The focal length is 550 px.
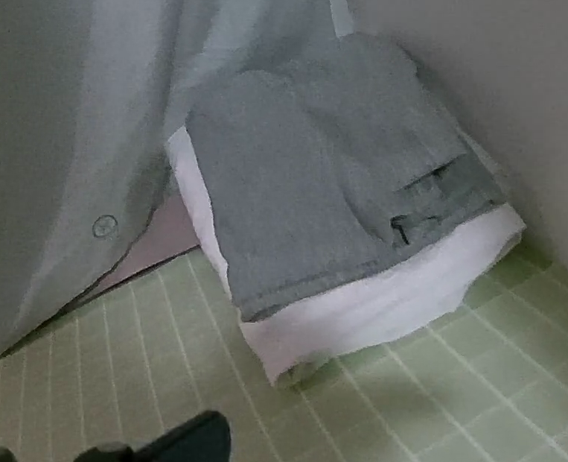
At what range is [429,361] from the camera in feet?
1.242

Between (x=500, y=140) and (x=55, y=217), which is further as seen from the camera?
(x=55, y=217)

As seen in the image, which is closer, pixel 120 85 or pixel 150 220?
pixel 120 85

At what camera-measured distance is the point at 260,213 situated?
46.8cm

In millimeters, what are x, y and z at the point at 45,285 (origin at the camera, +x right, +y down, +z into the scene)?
(-261, 51, 556)

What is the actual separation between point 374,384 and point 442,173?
0.170 metres

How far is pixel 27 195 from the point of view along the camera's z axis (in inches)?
20.36

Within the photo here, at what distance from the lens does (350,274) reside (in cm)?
41.3

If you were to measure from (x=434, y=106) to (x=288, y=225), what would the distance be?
0.509 feet

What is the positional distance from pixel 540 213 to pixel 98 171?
1.377 feet

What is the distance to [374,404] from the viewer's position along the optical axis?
14.27 inches

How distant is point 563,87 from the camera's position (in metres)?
0.347

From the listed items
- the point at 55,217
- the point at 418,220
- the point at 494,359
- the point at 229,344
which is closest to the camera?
the point at 494,359

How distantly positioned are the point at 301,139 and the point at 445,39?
0.511ft

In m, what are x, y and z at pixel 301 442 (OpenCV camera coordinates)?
(0.008, 0.141, 0.352)

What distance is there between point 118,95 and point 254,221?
19.6cm

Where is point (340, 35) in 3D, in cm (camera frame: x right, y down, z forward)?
(5.6, -22.2, 60.0)

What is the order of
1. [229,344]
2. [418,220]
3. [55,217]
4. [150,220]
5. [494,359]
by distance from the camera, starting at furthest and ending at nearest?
[150,220] → [55,217] → [229,344] → [418,220] → [494,359]

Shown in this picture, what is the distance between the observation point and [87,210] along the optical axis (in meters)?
0.548

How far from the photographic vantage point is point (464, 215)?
1.304ft

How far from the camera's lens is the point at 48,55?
46.6 centimetres

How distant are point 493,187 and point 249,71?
0.299 metres

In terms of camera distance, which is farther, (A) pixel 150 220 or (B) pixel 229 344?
(A) pixel 150 220
